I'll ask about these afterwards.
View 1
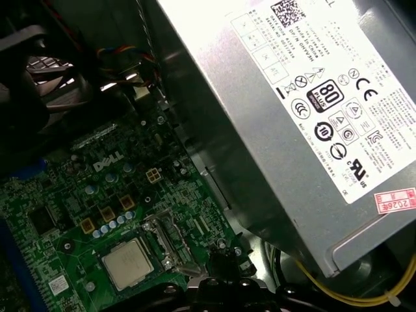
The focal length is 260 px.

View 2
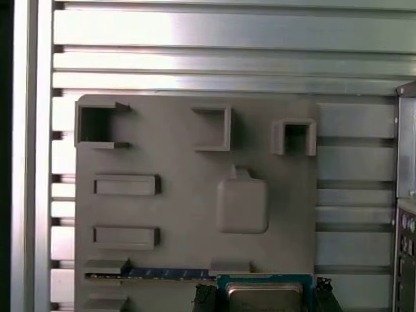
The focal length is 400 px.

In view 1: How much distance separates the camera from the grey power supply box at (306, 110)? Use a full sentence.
The range from the camera to the grey power supply box at (306, 110) is 8.9 cm.
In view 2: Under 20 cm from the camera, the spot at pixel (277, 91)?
no
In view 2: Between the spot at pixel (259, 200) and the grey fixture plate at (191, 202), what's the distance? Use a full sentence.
The distance separating the spot at pixel (259, 200) and the grey fixture plate at (191, 202) is roughly 15.0 cm.
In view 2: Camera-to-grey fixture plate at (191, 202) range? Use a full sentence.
Looking through the camera, the grey fixture plate at (191, 202) is about 36.2 cm away.
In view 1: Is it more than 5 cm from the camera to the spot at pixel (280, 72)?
yes
